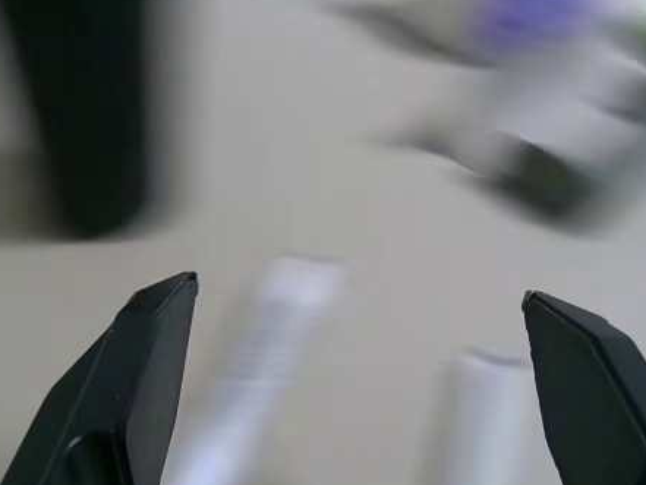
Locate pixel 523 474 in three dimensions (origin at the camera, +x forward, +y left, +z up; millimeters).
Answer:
(196, -69, -80)

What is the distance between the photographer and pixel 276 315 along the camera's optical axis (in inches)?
9.45

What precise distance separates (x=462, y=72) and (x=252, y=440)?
33.3cm

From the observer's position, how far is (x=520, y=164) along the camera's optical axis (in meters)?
0.35

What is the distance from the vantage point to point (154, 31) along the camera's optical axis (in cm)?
19.0

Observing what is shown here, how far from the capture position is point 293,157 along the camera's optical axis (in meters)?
0.33

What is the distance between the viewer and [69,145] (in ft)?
0.67

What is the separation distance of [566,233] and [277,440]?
0.629 feet

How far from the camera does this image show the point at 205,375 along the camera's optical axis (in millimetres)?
214

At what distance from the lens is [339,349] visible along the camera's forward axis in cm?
23.0

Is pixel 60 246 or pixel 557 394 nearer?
pixel 557 394

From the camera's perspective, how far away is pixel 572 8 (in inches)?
17.83

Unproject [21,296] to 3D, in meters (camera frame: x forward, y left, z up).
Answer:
(0.236, 0.126, -0.023)

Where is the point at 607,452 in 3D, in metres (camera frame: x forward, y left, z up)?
(0.088, -0.044, -0.033)

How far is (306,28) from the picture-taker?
470 mm

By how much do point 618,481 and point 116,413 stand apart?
74mm

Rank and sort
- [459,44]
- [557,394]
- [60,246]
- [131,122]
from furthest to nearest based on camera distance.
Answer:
[459,44]
[60,246]
[131,122]
[557,394]

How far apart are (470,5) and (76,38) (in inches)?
12.23

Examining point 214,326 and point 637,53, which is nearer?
point 214,326

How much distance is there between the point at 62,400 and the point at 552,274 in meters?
0.25

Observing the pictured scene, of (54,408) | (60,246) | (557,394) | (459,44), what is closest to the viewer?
(54,408)

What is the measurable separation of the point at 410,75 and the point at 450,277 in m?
0.21

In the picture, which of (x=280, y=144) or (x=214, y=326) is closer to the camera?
(x=214, y=326)
